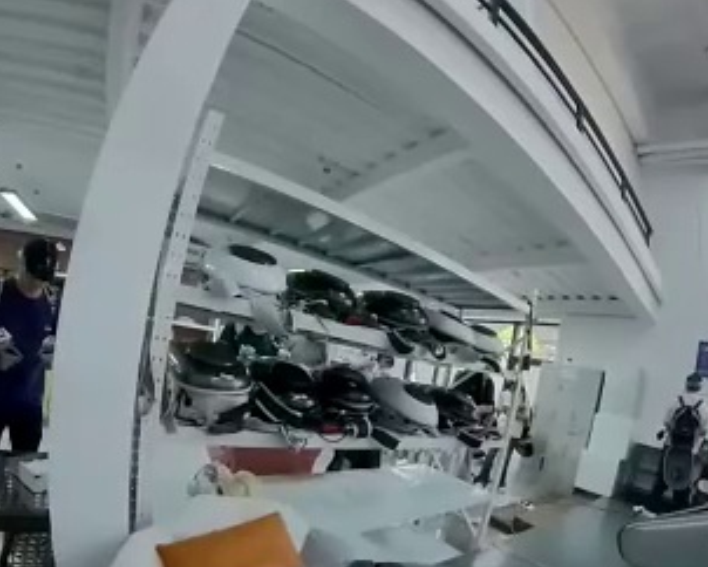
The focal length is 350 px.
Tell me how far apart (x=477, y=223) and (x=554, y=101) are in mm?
1568

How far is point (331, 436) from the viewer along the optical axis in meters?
1.213

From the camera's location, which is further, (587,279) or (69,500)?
(587,279)

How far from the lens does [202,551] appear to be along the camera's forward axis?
694mm

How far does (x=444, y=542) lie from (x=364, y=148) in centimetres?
287.7

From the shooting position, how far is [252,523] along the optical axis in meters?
0.850

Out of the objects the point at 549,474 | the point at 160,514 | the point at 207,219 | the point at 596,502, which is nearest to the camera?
the point at 160,514

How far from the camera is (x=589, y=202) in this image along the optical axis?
7.783ft

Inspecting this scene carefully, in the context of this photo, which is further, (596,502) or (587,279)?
(587,279)

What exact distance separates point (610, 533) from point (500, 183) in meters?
3.149

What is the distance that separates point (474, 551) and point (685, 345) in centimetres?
381.2

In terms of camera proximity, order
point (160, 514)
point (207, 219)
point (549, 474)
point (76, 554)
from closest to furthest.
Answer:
point (76, 554)
point (160, 514)
point (207, 219)
point (549, 474)

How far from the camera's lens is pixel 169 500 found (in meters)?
1.152

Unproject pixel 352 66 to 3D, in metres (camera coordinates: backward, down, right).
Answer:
(-1.955, -1.211, -0.011)

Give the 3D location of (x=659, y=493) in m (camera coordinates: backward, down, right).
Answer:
(-2.883, 2.220, 3.708)

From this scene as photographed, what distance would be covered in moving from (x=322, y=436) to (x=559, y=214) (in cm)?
219.2

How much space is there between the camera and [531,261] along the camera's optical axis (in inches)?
141.29

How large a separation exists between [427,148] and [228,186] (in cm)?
155.6

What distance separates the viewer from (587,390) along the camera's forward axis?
12.897 ft

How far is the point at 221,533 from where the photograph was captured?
775 millimetres

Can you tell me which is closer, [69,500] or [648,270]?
[69,500]

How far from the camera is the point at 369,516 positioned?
1330mm

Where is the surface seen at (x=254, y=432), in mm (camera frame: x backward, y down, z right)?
(-1047, 465, -328)
